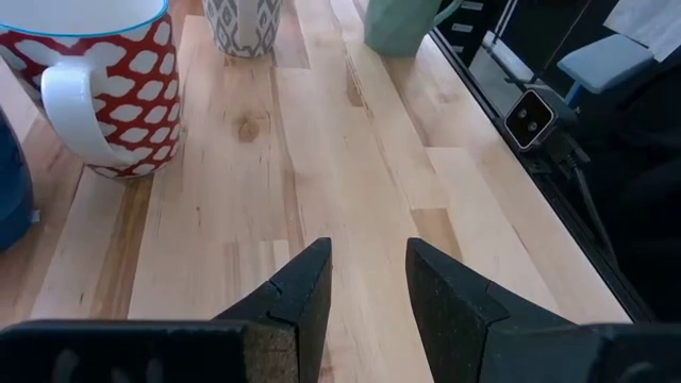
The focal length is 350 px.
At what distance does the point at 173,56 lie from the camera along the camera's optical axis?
0.200 metres

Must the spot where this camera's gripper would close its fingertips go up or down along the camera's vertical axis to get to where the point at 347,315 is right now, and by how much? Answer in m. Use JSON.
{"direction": "down", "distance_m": 0.051}

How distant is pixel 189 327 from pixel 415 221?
23.1 centimetres

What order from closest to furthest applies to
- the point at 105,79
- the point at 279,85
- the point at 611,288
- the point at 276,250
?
the point at 105,79, the point at 276,250, the point at 611,288, the point at 279,85

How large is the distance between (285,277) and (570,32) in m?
2.810

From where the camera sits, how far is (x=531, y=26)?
2.459 meters

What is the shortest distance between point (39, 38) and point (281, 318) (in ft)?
0.578

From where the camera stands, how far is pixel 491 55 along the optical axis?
8.432 feet

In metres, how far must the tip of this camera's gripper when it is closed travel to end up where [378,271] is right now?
0.117

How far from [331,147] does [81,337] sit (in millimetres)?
263

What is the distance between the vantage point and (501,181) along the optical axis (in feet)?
0.991

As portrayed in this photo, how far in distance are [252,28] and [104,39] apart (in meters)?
0.197

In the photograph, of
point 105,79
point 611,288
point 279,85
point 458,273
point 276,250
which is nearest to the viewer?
point 458,273

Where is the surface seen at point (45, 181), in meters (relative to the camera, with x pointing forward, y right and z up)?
(0.220, -0.192, 0.009)

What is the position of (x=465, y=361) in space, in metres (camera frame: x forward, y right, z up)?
(0.068, 0.024, -0.033)

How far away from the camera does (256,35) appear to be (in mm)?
341

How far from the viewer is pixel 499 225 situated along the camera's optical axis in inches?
10.56

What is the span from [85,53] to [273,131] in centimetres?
14.8

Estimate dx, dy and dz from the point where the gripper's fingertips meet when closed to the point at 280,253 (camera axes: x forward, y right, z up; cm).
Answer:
(10.8, -5.0, -1.8)

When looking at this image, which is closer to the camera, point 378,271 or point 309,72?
point 378,271

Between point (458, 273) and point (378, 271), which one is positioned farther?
point (378, 271)

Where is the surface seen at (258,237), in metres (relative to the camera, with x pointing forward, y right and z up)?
(0.222, -0.055, -0.028)

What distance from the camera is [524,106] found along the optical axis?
31.9 centimetres

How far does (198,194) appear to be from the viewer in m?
0.235

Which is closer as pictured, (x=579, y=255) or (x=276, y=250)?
(x=276, y=250)

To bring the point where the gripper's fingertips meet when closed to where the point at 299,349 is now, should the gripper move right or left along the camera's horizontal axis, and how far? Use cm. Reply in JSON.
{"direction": "left", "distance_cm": 1.7}

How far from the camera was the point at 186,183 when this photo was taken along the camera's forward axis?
0.786ft
